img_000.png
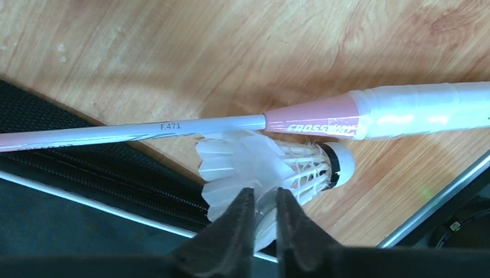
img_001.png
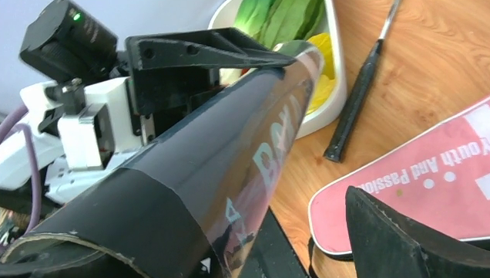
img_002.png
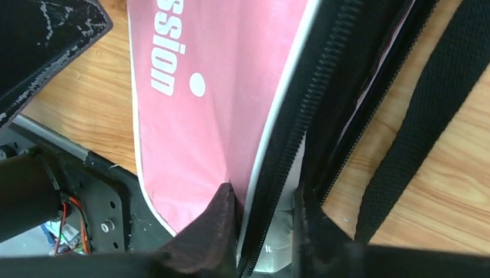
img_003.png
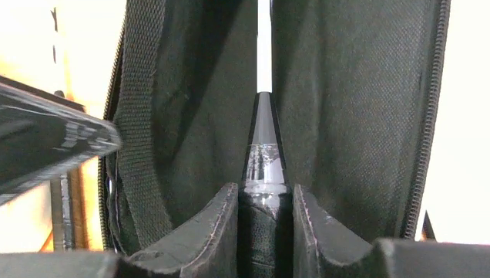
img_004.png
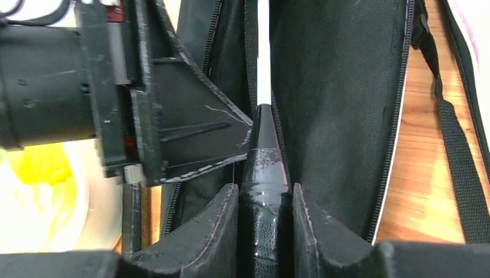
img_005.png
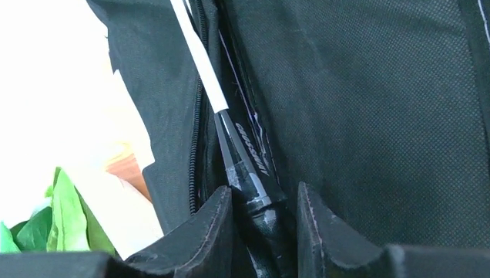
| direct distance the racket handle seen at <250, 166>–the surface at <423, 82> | 3.7 inches |
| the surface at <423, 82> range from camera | 6.1 inches |
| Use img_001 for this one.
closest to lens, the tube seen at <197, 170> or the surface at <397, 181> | the tube seen at <197, 170> |
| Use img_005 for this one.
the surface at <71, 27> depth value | 20.4 inches |
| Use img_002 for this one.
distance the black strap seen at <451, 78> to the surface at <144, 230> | 9.1 inches |
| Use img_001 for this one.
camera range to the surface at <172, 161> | 4.6 inches |
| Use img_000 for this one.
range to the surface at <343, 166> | 7.0 inches |
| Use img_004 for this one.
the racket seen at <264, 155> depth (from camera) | 5.6 inches |
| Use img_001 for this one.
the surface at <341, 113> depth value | 20.3 inches |
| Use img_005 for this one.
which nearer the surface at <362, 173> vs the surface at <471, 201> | the surface at <471, 201> |
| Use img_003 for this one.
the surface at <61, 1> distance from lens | 17.3 inches |
